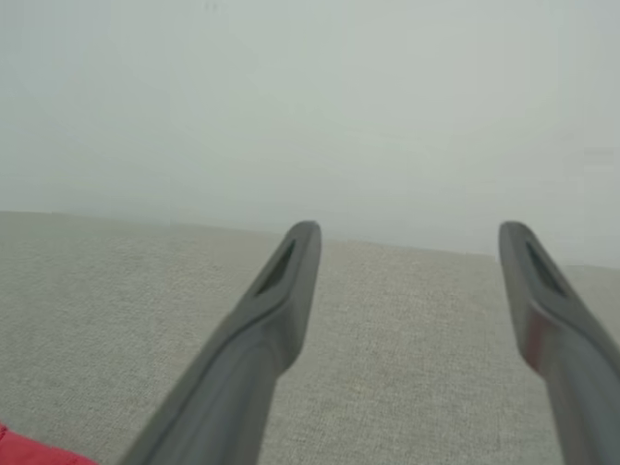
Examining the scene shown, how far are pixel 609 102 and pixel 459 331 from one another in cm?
39.3

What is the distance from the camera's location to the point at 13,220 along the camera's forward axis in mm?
681

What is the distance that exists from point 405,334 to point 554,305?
28.0 centimetres

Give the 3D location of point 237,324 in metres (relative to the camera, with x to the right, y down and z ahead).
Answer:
(-0.012, 0.016, 0.081)

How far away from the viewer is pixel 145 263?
49.9cm

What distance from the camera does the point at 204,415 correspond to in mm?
68

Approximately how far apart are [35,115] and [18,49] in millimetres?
110

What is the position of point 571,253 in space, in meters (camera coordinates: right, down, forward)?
(0.379, 0.033, 0.602)

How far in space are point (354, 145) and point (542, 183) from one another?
0.278 m

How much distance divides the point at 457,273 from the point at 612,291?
0.145 m

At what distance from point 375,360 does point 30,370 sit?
0.809 feet

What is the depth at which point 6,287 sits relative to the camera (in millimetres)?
482

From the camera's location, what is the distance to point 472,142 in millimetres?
594

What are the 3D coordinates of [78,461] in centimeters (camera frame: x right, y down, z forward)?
(-12.2, 12.2, 27.1)

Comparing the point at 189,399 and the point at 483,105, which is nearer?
the point at 189,399

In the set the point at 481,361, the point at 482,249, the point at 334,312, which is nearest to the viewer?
the point at 481,361

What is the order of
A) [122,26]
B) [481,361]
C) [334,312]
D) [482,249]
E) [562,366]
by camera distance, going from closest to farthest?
[562,366], [481,361], [334,312], [482,249], [122,26]

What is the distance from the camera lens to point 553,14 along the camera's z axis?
0.489 metres

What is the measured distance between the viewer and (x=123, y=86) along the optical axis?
0.776m

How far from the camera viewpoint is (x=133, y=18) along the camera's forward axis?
0.717 m

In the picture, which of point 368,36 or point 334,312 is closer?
point 334,312

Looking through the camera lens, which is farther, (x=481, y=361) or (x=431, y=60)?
(x=431, y=60)

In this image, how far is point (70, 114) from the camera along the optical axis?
84.3cm
